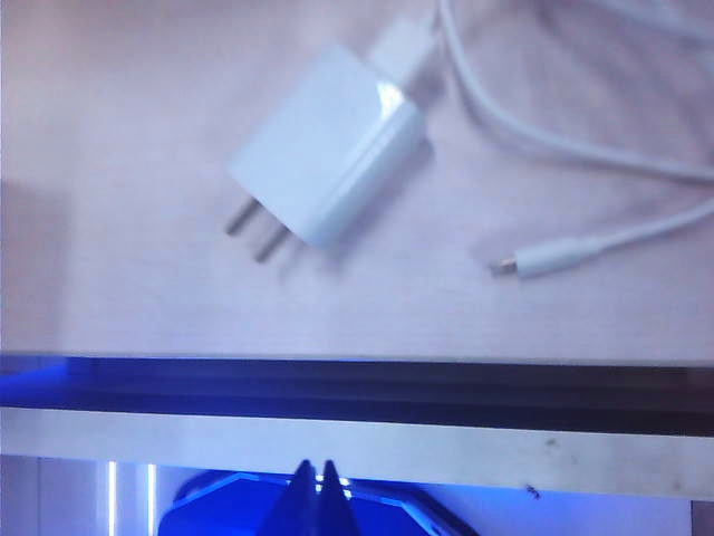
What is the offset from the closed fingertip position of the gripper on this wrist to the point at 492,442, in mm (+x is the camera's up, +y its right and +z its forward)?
(-11, 44, 43)

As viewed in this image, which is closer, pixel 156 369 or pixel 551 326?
pixel 551 326

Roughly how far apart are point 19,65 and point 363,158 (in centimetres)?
14.6

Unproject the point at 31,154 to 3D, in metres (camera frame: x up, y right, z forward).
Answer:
(0.041, -0.121, 0.185)

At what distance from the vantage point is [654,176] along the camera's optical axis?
0.14 meters

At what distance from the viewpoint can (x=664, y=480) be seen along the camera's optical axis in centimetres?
13.0

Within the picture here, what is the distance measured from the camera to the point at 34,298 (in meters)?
0.18

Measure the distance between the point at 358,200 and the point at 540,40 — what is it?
71 millimetres

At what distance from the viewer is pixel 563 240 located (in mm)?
140

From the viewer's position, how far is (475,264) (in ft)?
0.49

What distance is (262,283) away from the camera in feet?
0.54

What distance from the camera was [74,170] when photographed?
18.1 cm

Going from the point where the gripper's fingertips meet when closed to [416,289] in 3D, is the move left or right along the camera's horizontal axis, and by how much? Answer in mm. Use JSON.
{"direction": "right", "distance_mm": 25}

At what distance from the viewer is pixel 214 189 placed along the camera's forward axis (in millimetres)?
169

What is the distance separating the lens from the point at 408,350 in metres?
0.15

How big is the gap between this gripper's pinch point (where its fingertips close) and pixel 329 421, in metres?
0.05

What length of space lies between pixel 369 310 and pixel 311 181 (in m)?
0.04

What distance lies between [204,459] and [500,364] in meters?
0.10

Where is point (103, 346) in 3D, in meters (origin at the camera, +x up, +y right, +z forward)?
(-0.028, -0.089, 0.175)

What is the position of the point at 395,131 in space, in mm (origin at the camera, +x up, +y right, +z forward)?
(36, 9, 137)

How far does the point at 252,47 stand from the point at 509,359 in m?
0.13

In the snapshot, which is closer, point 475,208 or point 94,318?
point 475,208

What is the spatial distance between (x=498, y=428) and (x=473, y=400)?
1.7cm
